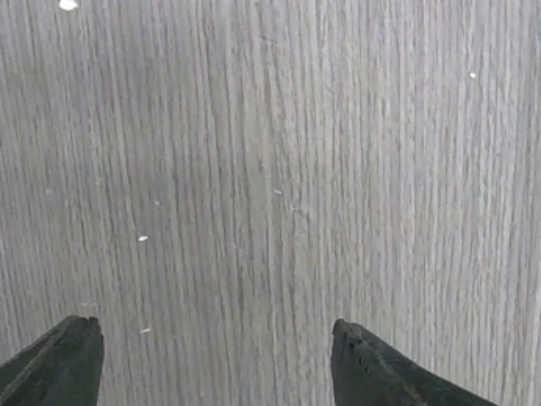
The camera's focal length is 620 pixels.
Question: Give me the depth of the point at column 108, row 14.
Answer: The camera is 20.1 centimeters from the point at column 108, row 14.

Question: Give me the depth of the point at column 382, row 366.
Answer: The camera is 10.9 centimeters from the point at column 382, row 366.

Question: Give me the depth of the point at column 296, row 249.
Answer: The camera is 21.9 centimeters from the point at column 296, row 249.

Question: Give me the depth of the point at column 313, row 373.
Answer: The camera is 22.8 centimeters from the point at column 313, row 373.

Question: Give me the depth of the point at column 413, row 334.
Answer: The camera is 22.8 centimeters from the point at column 413, row 334.

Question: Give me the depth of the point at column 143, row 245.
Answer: The camera is 21.5 centimeters from the point at column 143, row 245.

